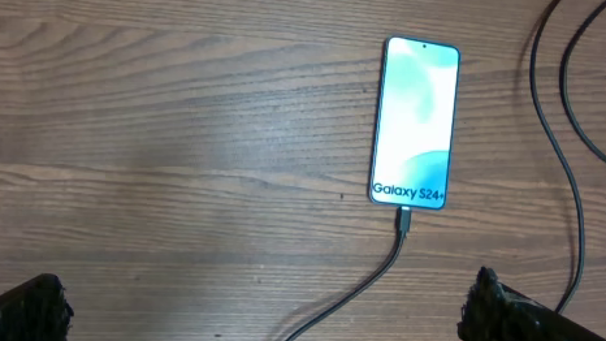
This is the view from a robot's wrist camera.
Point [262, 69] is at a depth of 38.1cm.
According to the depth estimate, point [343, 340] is 39.9cm from the camera.
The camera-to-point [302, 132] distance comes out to 38.9cm.
